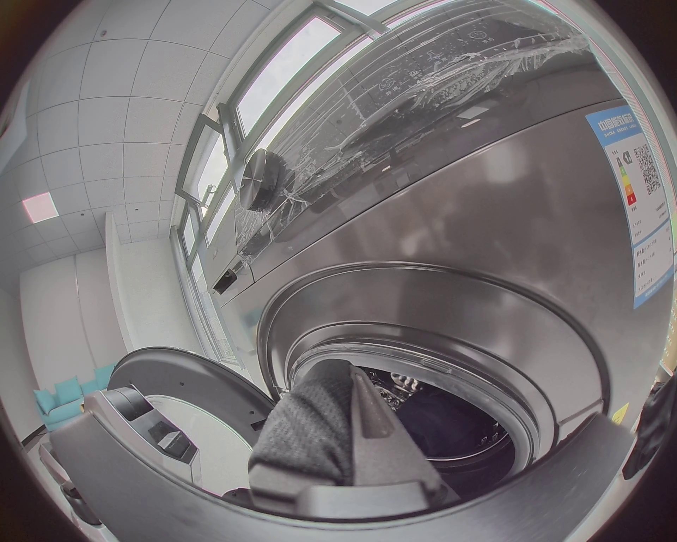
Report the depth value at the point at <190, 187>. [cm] ~184.0 cm
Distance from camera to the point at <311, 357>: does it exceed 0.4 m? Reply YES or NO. NO
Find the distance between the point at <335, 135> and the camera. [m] ~0.094 m
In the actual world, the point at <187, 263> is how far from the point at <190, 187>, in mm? ~1320 mm
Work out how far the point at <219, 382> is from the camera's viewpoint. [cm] ~23.9 cm
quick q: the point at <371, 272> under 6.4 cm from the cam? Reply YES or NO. NO
